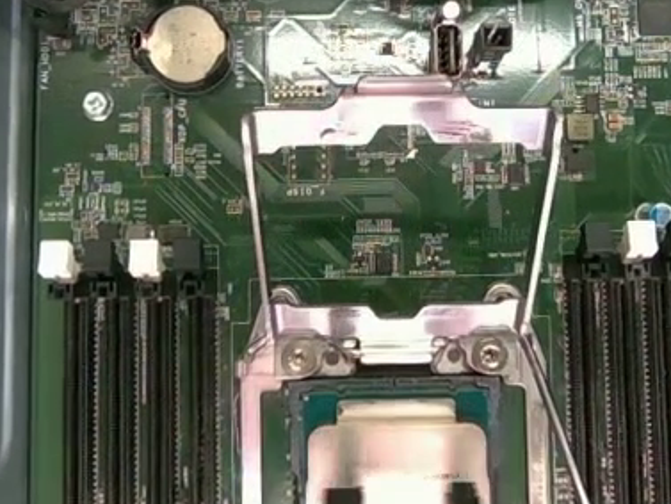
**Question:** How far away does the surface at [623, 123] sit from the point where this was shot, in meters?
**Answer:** 0.179 meters.

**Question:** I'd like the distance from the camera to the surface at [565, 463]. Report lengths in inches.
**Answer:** 6.8 inches.

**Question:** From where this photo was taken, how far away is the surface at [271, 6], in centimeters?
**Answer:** 18.2 centimeters.

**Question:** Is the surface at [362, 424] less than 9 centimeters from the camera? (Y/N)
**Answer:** N.

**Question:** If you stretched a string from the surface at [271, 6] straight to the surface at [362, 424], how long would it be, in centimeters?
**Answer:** 10.8 centimeters.

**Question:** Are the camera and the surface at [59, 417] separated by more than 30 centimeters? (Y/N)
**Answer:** N.

